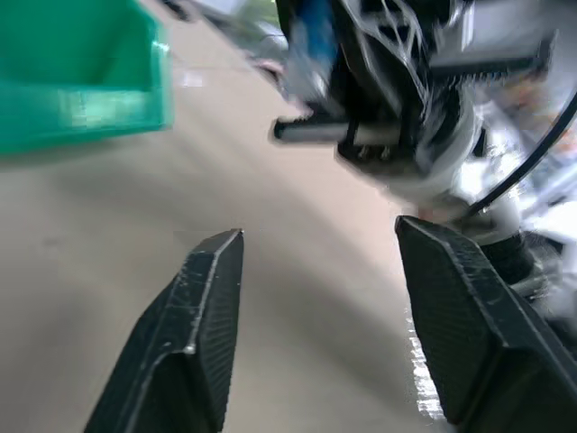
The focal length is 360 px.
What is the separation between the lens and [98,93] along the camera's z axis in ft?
0.594

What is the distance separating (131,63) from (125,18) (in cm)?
2.5

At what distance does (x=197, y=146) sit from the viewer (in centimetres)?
29.2

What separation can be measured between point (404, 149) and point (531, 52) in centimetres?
4.8

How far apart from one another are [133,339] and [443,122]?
5.30 inches

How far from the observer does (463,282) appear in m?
0.065

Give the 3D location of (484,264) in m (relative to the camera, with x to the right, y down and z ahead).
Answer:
(0.038, 0.009, 0.069)

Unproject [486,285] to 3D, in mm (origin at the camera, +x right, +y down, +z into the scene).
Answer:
(36, 12, 64)

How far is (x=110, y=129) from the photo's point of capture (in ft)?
0.632

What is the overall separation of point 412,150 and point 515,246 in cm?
15.5

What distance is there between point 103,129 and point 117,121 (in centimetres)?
1.1

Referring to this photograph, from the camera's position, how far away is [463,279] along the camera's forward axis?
0.065m

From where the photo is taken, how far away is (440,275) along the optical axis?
0.073m

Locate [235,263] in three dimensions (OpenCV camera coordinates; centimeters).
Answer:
(-1.3, 1.1, 8.8)

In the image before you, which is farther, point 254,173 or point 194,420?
point 254,173

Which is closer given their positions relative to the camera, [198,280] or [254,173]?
[198,280]

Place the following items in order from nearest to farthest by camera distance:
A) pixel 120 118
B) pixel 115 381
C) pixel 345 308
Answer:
pixel 115 381 → pixel 120 118 → pixel 345 308

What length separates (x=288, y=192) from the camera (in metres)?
0.346

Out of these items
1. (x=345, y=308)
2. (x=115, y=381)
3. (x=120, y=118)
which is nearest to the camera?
(x=115, y=381)

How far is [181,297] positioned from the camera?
0.216 feet

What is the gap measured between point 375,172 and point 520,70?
0.201ft

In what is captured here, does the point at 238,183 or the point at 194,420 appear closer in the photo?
the point at 194,420

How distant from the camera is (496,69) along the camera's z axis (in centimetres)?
11.3
